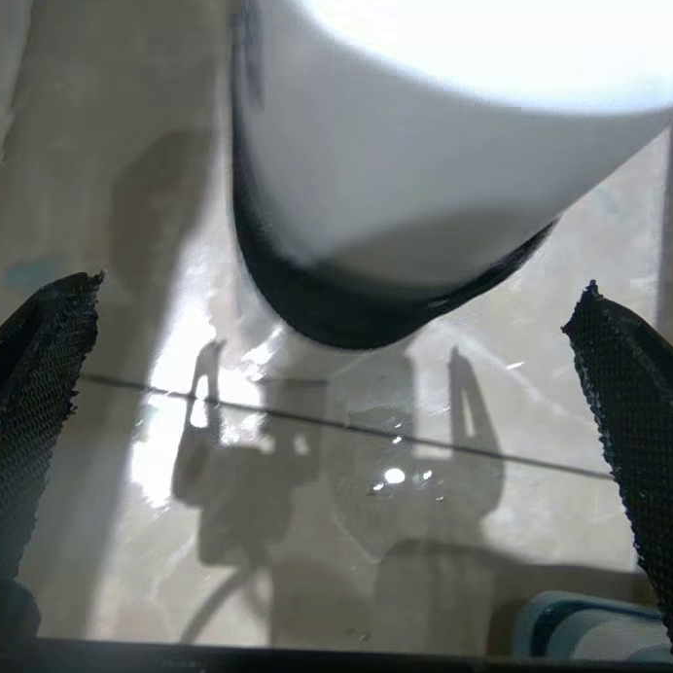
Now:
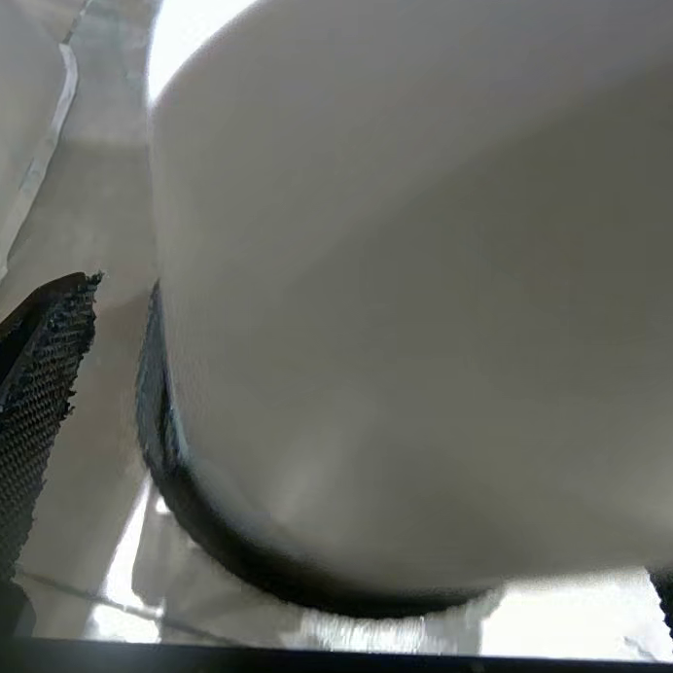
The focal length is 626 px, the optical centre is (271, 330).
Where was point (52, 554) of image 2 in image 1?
[100, 357]
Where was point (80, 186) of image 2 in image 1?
[63, 31]
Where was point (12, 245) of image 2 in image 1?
[12, 96]
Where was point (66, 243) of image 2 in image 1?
[61, 88]
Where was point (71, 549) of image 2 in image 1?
[116, 352]
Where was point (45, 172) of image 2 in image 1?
[28, 22]
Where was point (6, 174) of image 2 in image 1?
out of view
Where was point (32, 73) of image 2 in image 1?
out of view
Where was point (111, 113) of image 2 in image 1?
out of view
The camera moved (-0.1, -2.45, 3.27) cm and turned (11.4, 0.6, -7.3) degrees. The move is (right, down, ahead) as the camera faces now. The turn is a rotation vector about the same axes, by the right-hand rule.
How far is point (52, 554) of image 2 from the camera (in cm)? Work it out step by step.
Same point in image 1: (100, 357)
Lens distortion: small
With the camera's turn undone = (100, 357) rotated by (-11.4, -0.6, 7.3) degrees = (78, 461)
Disparity in y = 461 - 554 = -93 px
Pixels from centre = 461 - 330 = 131 px
Depth = (focal length * move down - pixels from centre * move ahead) / disparity = (626 * (-2.45) - 131 * 3.27) / (-93) = (-1533.7 - 428.37) / (-93) = -1962.07 / (-93) = 21.1 cm
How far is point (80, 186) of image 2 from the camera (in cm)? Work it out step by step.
Same point in image 1: (63, 31)
Lens distortion: small
With the camera's turn undone = (63, 31) rotated by (-11.4, -0.6, 7.3) degrees = (101, 149)
Disparity in y = 149 - 186 = -37 px
Pixels from centre = 149 - 330 = -181 px
Depth = (focal length * move down - pixels from centre * move ahead) / disparity = (626 * (-2.45) - (-181) * 3.27) / (-37) = (-1533.7 - (-591.87)) / (-37) = -941.83 / (-37) = 25.5 cm
